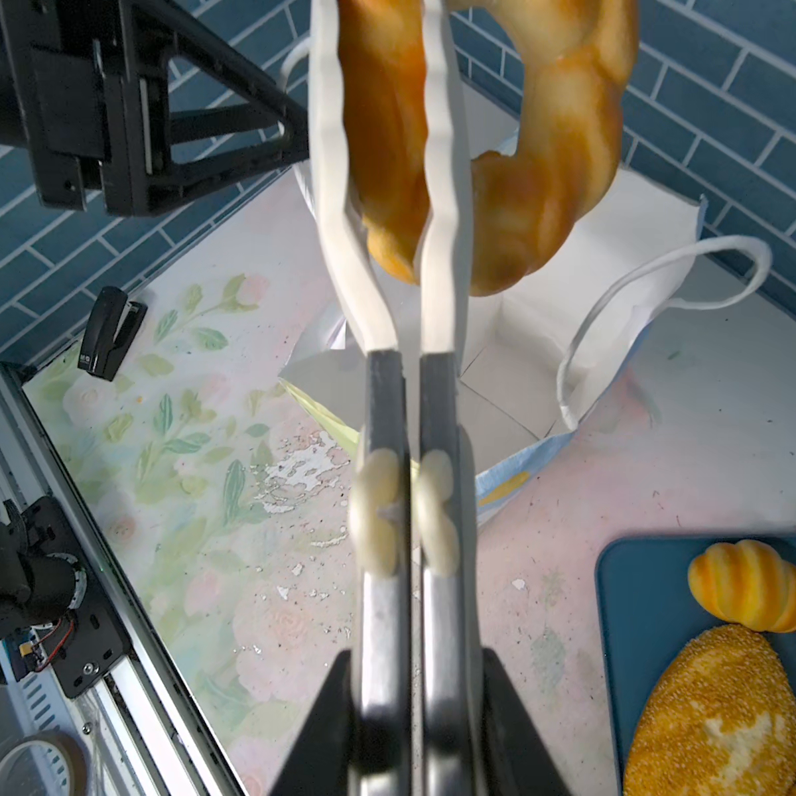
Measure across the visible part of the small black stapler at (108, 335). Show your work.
Actual size ≈ 10.3 cm
Endpoints: (91, 375), (126, 293)
Apparent size = √((126 − 91)² + (375 − 293)²) = 89 px
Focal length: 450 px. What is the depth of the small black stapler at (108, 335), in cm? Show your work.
Distance = focal length × actual size ÷ apparent size = 450 × 10.3 ÷ 89 = 52.1 cm
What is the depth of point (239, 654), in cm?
44.9
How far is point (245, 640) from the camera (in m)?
0.453
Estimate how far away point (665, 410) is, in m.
0.475
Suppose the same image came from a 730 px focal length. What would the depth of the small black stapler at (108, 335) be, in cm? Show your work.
Distance = focal length × actual size ÷ apparent size = 730 × 10.3 ÷ 89 = 84.5 cm
